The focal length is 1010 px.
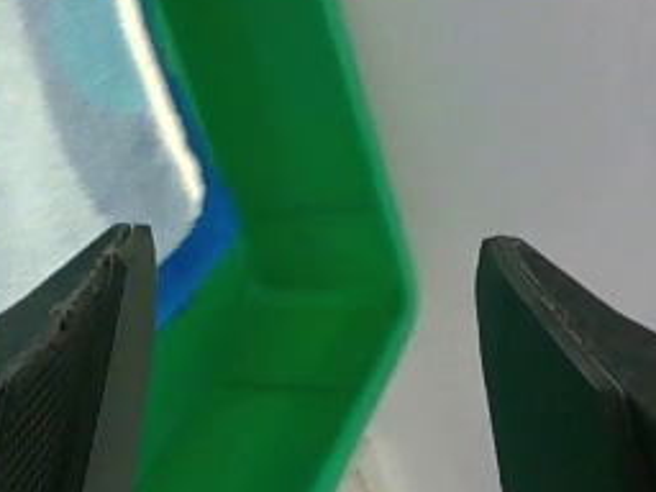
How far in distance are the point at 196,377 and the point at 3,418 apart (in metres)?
0.258

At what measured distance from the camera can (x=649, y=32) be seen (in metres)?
0.303

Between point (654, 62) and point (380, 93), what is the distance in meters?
0.092

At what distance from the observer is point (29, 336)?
0.102 meters

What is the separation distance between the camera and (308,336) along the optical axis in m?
0.355

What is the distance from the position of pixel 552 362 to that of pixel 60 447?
0.161ft

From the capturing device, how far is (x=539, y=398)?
0.362 feet

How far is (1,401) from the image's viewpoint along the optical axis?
0.086m

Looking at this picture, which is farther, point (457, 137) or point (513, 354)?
point (457, 137)

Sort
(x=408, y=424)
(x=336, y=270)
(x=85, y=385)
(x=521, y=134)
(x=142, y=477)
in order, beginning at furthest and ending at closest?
(x=408, y=424) → (x=336, y=270) → (x=521, y=134) → (x=142, y=477) → (x=85, y=385)

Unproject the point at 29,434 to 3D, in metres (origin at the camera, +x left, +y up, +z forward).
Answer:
(0.026, -0.016, 0.090)

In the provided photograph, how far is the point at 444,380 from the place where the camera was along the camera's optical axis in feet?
1.404

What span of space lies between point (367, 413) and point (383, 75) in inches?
4.43

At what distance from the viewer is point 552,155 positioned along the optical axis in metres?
0.342

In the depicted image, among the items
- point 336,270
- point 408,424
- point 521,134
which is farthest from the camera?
point 408,424

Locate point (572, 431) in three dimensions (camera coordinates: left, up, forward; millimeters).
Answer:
(-23, -17, 96)

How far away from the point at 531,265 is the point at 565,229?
0.242m

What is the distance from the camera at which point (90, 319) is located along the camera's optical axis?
111 mm

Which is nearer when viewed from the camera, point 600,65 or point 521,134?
point 600,65

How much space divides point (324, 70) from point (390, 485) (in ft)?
0.745

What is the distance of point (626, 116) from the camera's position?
1.063 ft

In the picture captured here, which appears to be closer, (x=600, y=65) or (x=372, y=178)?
(x=600, y=65)

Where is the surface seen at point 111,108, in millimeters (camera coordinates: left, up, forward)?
(54, 34, 248)
